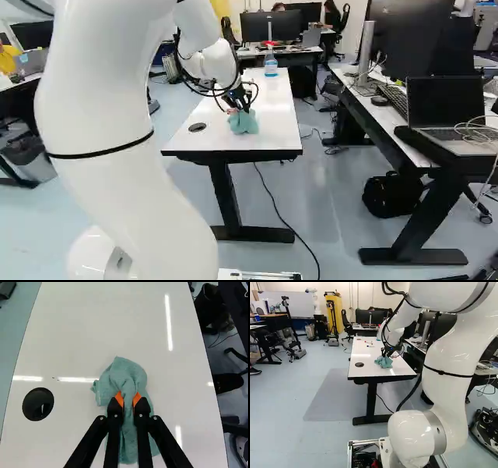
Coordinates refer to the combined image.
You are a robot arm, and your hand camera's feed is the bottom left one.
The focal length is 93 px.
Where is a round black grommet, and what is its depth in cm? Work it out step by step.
Position in the image: (38, 404)
Endpoints: (38, 387), (38, 421)
Size in the image = 421 - 387 = 34 px
True size: about 9.1 cm
Depth = focal length * true size / size in the image = 93 * 9.1 / 34 = 24.9 cm
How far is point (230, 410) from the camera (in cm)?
101.4
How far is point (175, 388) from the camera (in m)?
0.27
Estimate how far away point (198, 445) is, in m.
0.23
